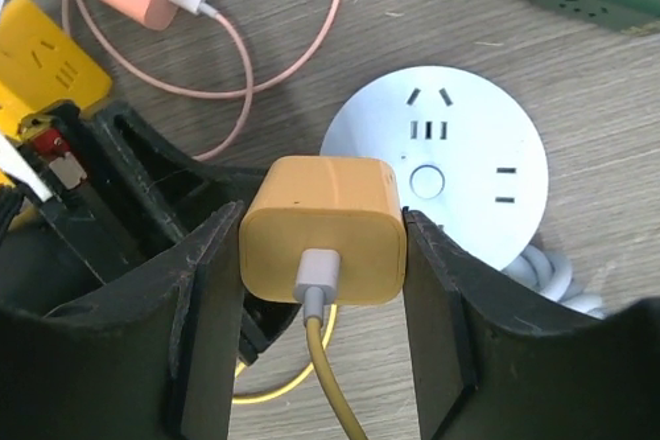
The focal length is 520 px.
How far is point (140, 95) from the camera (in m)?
0.276
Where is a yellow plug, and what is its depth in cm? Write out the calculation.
Pixel: (335, 204)
Edge pixels: (241, 227), (404, 233)
Apparent size = √((404 − 241)² + (233 − 227)²) = 163 px
Actual size ≈ 4.2 cm
Distance from the camera = focal length × actual size ÷ apparent size = 520 × 4.2 ÷ 163 = 13.4 cm
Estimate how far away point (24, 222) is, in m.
0.165
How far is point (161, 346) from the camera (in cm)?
7.3
